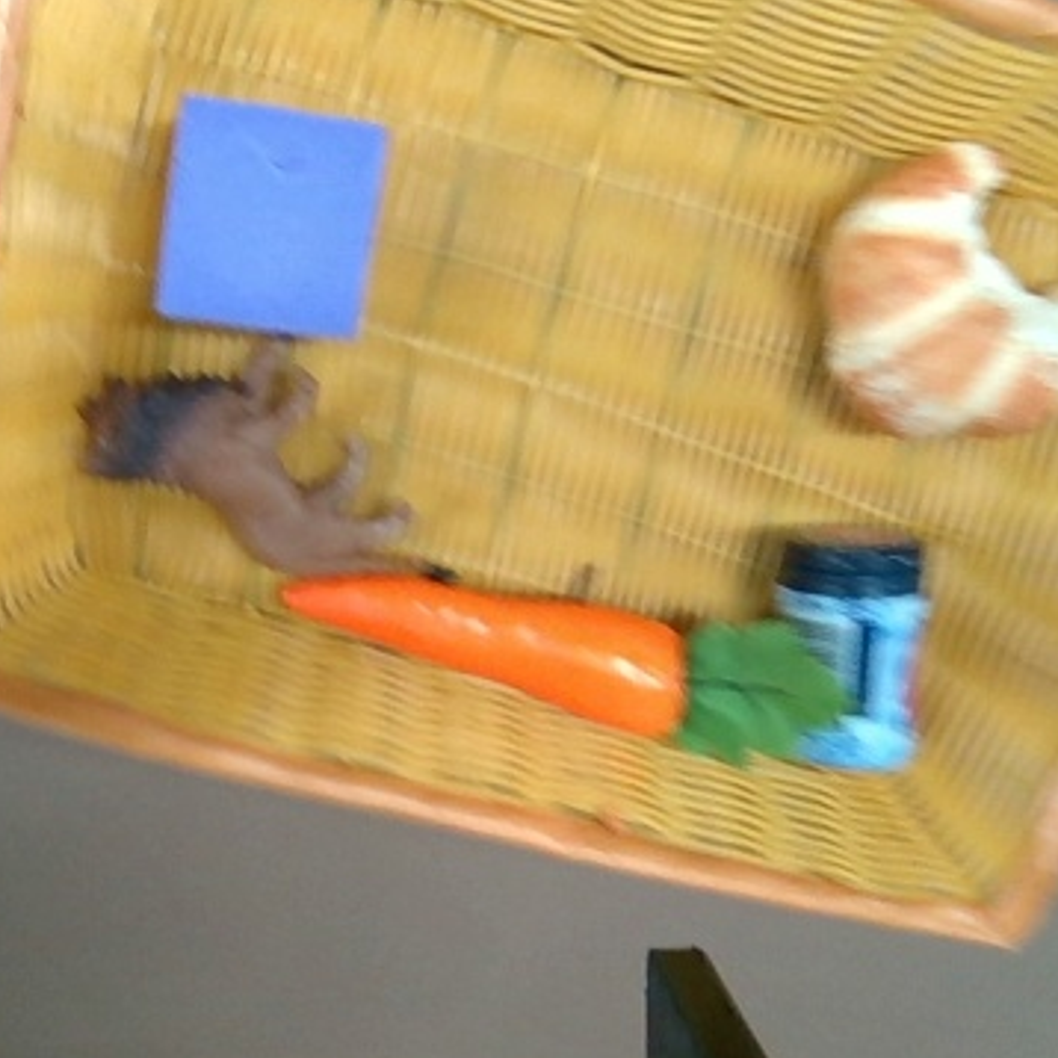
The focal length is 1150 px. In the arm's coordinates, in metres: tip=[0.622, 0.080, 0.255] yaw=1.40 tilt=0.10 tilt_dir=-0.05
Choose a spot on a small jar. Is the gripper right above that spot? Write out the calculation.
Small jar: at (852, 598)
Spot straight below the gripper: (344, 574)
Error right in the picture ≈ 0.170 m
Error up in the picture ≈ -0.004 m
Picture right, in the arm's axes = (cos(yaw), sin(yaw)) = (cos(1.40), sin(1.40)) = (0.170, 0.985)
Picture up, in the arm's axes = (-sin(yaw), cos(yaw)) = (-0.985, 0.170)
Move = error right * picture right + error up * picture up = 0.170 * (0.170, 0.985) + (-0.004) * (-0.985, 0.170) = (0.033, 0.167) m
Target = tip + move = (0.622, 0.080) + (0.033, 0.167) = (0.655, 0.247) m
Length of the move = sqrt(0.033^2 + 0.167^2) = 0.170 m
Lined up (within 0.02 m)? 0.170 >= 0.02, so no
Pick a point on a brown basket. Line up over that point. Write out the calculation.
Brown basket: at (636, 75)
Spot straight below the gripper: (344, 574)
Error right in the picture ≈ 0.099 m
Error up in the picture ≈ 0.167 m
Picture right, in the arm's axes = (cos(yaw), sin(yaw)) = (cos(1.40), sin(1.40)) = (0.170, 0.985)
Picture up, in the arm's axes = (-sin(yaw), cos(yaw)) = (-0.985, 0.170)
Move = error right * picture right + error up * picture up = 0.099 * (0.170, 0.985) + 0.167 * (-0.985, 0.170) = (-0.148, 0.126) m
Target = tip + move = (0.622, 0.080) + (-0.148, 0.126) = (0.474, 0.206) m
Length of the move = sqrt((-0.148)^2 + 0.126^2) = 0.194 m
Lined up before moving (within 0.02 m)? 0.194 >= 0.02, so no
